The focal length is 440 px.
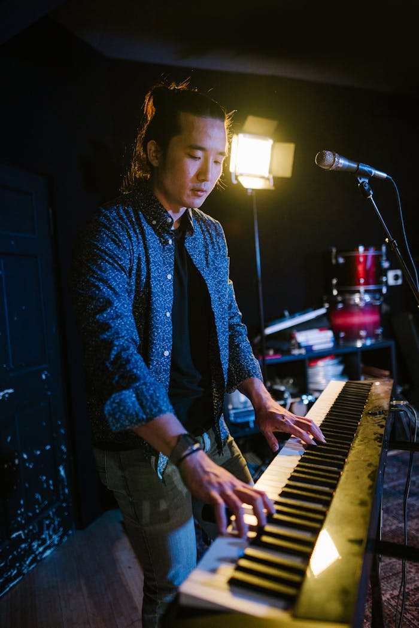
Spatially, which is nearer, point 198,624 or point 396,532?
point 198,624

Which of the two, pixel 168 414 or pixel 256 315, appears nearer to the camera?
pixel 168 414

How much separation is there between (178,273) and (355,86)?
4139 mm

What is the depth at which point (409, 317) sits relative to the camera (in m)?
4.55

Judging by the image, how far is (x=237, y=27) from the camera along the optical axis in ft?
11.1

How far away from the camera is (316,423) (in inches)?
55.1

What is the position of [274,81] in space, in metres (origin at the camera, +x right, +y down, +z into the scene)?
(0.63, -2.26, 4.23)

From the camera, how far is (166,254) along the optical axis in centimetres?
140

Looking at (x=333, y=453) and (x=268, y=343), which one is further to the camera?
(x=268, y=343)

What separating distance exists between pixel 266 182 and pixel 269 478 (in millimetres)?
2850

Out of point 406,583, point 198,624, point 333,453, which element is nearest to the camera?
point 198,624

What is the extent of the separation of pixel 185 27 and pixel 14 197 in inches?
74.5

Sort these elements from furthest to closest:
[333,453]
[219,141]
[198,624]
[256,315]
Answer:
1. [256,315]
2. [219,141]
3. [333,453]
4. [198,624]

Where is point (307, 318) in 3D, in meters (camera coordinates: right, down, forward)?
(0.89, 0.04, 3.95)

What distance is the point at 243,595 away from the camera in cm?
68

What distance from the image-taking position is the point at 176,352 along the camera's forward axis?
1.43 m

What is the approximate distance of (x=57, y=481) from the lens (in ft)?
9.66

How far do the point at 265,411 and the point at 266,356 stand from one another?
7.33ft

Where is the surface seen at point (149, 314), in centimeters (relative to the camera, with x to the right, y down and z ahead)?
(-18, 0, 132)

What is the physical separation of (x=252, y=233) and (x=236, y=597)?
12.2 ft

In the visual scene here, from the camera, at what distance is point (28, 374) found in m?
2.73

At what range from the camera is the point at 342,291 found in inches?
164

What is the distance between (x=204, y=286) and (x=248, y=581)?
38.5 inches
